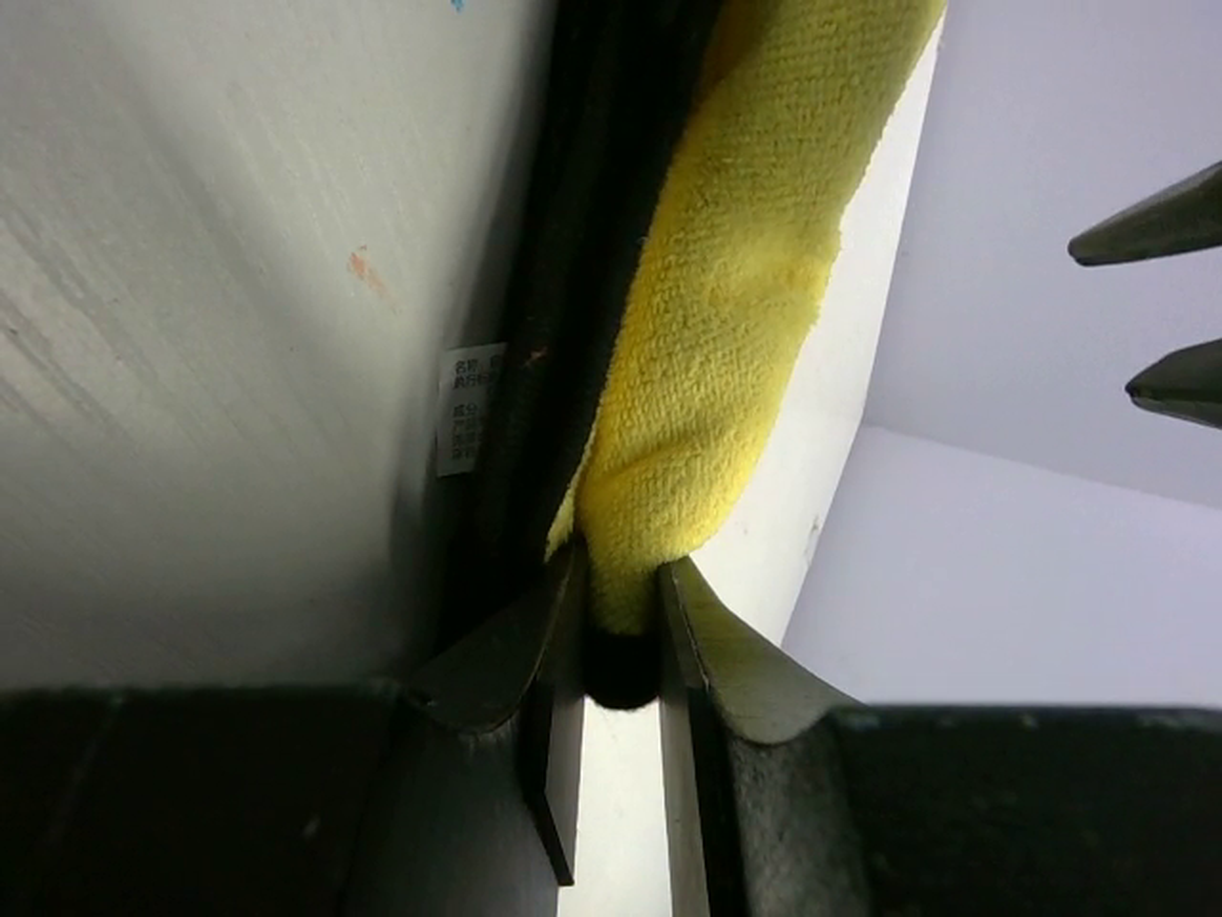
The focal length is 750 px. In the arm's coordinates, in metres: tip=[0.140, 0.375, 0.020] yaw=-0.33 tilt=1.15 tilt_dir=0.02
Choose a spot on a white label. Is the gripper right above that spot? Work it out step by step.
White label: pixel (468, 367)
Going straight down, the gripper lands at: (537, 535)
Error right in the picture ≈ -0.019 m
Error up in the picture ≈ 0.046 m
Picture right, in the arm's axes = (cos(yaw), sin(yaw)) = (cos(-0.33), sin(-0.33)) = (0.946, -0.324)
Picture up, in the arm's axes = (-sin(yaw), cos(yaw)) = (0.324, 0.946)
Move = error right × picture right + error up × picture up = -0.019 × (0.946, -0.324) + 0.046 × (0.324, 0.946) = (-0.003, 0.050) m
New position = tip + move = (0.140, 0.375) + (-0.003, 0.050) = (0.137, 0.425) m
Distance to move = √((-0.003)² + 0.050²) = 0.050 m
Lined up (within 0.02 m)? 0.050 ≥ 0.02, so no
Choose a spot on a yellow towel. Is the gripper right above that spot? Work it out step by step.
Yellow towel: pixel (804, 75)
Going straight down, the gripper lands at: (537, 535)
Error right in the picture ≈ 0.024 m
Error up in the picture ≈ 0.085 m
Picture right, in the arm's axes = (cos(yaw), sin(yaw)) = (cos(-0.33), sin(-0.33)) = (0.946, -0.324)
Picture up, in the arm's axes = (-sin(yaw), cos(yaw)) = (0.324, 0.946)
Move = error right × picture right + error up × picture up = 0.024 × (0.946, -0.324) + 0.085 × (0.324, 0.946) = (0.050, 0.073) m
New position = tip + move = (0.140, 0.375) + (0.050, 0.073) = (0.190, 0.448) m
Distance to move = √(0.050² + 0.073²) = 0.088 m
Lined up (within 0.02 m)? 0.088 ≥ 0.02, so no
